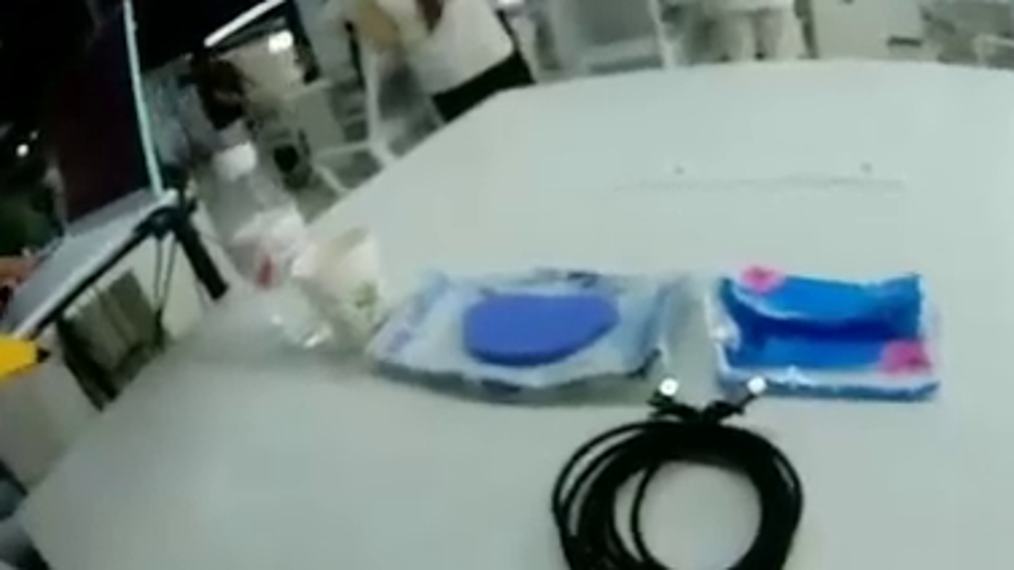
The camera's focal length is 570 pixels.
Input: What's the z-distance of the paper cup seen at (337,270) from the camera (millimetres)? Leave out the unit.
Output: 385
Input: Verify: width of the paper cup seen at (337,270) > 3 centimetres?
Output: Yes.
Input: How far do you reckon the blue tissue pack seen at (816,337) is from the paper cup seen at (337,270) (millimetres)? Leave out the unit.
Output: 312
